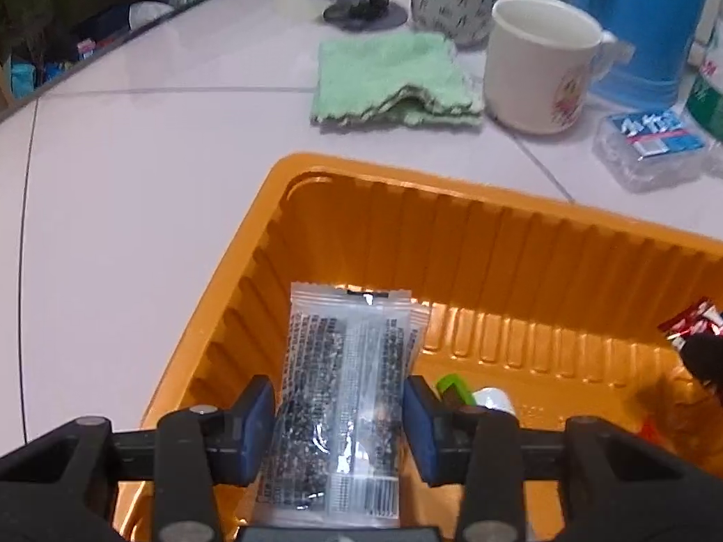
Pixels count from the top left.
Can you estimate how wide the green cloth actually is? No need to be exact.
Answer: 5 inches
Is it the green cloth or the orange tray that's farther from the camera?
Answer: The green cloth
